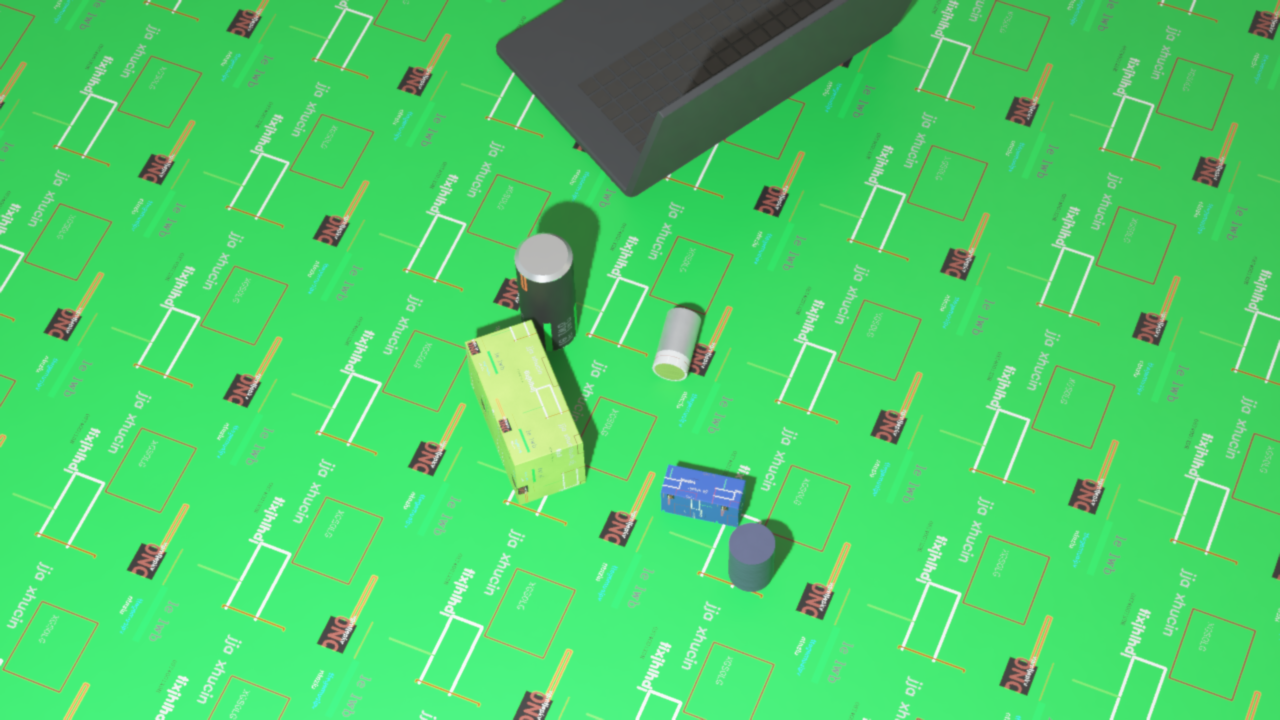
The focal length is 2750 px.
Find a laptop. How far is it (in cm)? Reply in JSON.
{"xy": [670, 54], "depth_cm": 276.4}
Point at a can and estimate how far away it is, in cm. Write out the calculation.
Pixel: (547, 289)
Endpoints: (518, 294), (574, 289)
Span in pixels = √((574 − 518)² + (294 − 289)²) = 56 px
True span ≈ 5.1 cm
Depth = focal length × true span / span in pixels = 2750 × 5.1 / 56 = 250.4 cm
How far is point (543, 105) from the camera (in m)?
2.748
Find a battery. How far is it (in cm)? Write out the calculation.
Pixel: (676, 344)
Endpoints: (667, 379), (686, 309)
Span in pixels = √((686 − 667)² + (379 − 309)²) = 73 px
True span ≈ 6.9 cm
Depth = focal length × true span / span in pixels = 2750 × 6.9 / 73 = 259.9 cm
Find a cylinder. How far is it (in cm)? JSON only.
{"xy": [751, 557], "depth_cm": 243.4}
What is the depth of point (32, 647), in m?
2.467
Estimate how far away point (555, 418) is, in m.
2.483
